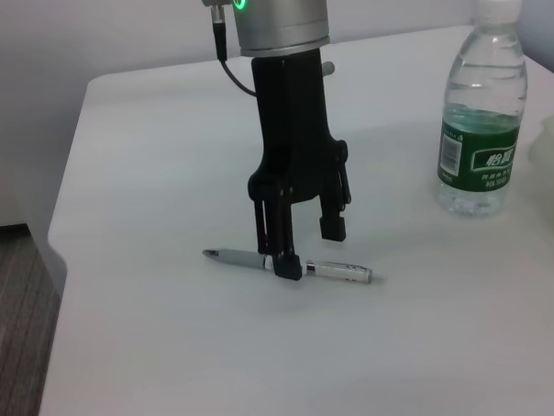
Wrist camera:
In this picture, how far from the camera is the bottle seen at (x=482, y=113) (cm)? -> ~42.0 cm
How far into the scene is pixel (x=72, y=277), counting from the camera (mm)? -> ~453 mm
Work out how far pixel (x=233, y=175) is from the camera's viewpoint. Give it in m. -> ~0.562 m
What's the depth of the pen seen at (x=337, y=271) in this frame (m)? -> ~0.423 m
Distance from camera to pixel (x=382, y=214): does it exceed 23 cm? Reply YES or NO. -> YES
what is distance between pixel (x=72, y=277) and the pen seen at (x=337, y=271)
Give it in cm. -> ~21.4 cm
